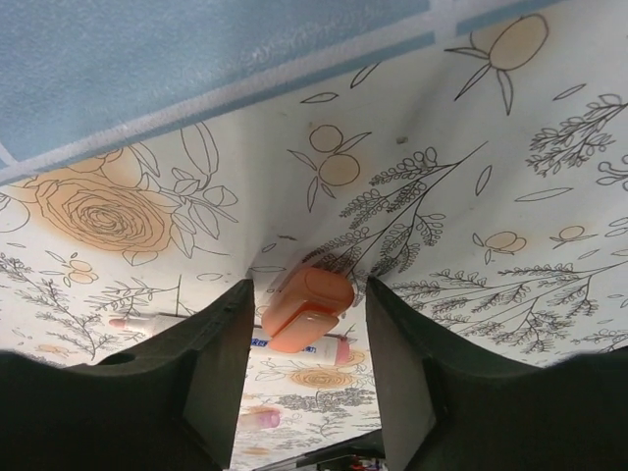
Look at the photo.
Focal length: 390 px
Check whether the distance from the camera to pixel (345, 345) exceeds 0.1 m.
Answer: Yes.
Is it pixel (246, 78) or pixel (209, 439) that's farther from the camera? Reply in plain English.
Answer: From the camera's viewpoint, the farther of pixel (246, 78) and pixel (209, 439) is pixel (209, 439).
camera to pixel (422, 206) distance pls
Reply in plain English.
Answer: The estimated depth of pixel (422, 206) from the camera is 0.111 m.
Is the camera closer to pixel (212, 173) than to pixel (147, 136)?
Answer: No.
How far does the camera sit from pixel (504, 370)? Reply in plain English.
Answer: From the viewpoint of this photo, pixel (504, 370) is 0.065 m away.
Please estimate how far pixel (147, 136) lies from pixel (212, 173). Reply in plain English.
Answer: The distance of pixel (147, 136) from pixel (212, 173) is about 0.035 m.
